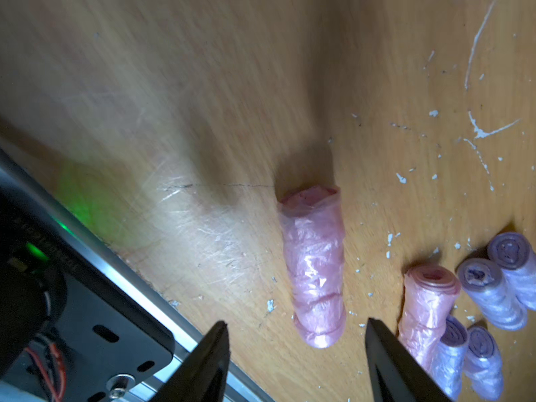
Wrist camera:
grip width for the crinkly pink plastic roll at (314, 271)	37 mm.
the crinkly pink plastic roll at (314, 271) overall length	106 mm.
measured depth of the crinkly pink plastic roll at (314, 271)	136 mm.
